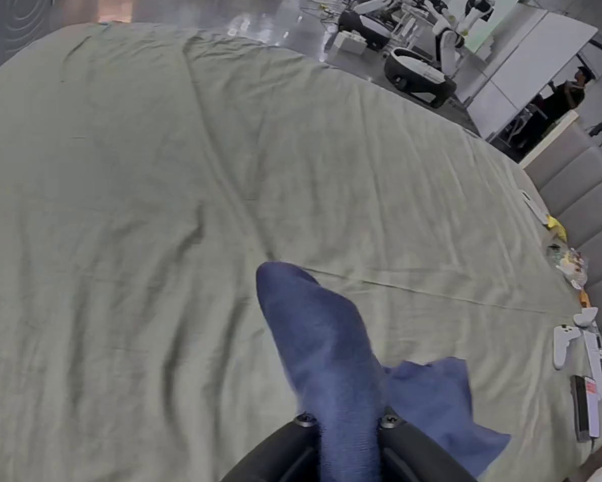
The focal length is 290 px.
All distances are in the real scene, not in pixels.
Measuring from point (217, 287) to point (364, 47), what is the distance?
3.443m

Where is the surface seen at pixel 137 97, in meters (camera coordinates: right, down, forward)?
(-0.310, -0.269, 0.449)

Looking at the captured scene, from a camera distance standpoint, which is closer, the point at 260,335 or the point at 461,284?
the point at 260,335

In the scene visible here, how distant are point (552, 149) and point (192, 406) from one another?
1448 mm

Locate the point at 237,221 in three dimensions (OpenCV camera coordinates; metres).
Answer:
(-0.080, -0.025, 0.357)

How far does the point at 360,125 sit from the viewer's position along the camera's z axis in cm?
62.6

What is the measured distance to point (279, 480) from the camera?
0.058 meters

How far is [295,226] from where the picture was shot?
1.252 feet

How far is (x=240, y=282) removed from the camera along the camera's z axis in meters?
0.310

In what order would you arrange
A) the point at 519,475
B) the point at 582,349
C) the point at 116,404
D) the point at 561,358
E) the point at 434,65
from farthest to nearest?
1. the point at 434,65
2. the point at 582,349
3. the point at 561,358
4. the point at 519,475
5. the point at 116,404

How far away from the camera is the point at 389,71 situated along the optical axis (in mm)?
2520

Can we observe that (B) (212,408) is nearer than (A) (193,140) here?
Yes

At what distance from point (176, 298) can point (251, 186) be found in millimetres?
190

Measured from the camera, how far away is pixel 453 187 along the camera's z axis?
2.031 feet

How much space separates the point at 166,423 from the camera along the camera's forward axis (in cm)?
20.4

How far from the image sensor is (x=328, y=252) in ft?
1.229

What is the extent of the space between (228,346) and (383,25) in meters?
4.281

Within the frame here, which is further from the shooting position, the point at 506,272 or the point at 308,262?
the point at 506,272

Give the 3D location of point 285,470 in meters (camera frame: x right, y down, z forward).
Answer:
(-0.007, 0.062, 0.062)

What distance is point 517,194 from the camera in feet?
2.609

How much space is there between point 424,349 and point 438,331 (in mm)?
44

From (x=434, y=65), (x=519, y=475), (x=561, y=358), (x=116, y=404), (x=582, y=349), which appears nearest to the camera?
(x=116, y=404)

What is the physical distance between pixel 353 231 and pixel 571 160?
1096 millimetres
